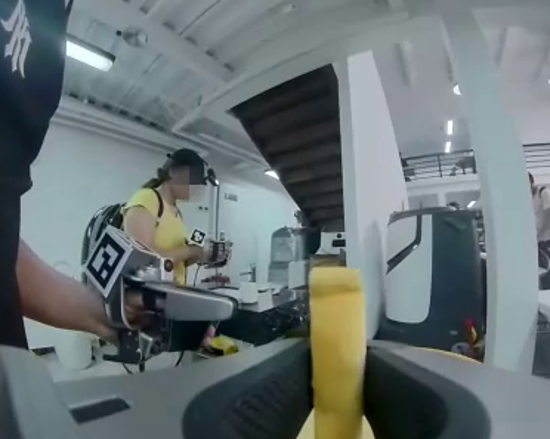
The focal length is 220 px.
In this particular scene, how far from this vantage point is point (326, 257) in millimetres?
1930

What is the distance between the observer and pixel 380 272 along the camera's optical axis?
1.652 metres

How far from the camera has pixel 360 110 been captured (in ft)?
5.372

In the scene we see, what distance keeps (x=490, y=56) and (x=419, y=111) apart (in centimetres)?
521.9

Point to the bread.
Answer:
(337, 373)

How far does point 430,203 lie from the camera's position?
5085 mm

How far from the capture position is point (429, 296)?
1.149m

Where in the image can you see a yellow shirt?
[167, 226]

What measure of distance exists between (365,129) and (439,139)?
554.5 cm

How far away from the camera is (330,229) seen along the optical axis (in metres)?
2.276

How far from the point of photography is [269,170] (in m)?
4.161

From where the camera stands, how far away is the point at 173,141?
3054mm

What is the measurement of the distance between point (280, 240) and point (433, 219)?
1820 mm

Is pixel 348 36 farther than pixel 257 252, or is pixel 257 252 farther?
pixel 257 252

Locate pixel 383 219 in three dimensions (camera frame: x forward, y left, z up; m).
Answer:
(1.925, -1.010, 0.008)

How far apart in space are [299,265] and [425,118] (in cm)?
568.1

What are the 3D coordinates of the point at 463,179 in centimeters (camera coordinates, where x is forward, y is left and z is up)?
(448.7, -484.9, 115.8)

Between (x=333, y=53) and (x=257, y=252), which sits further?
(x=257, y=252)

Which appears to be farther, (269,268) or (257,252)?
(257,252)
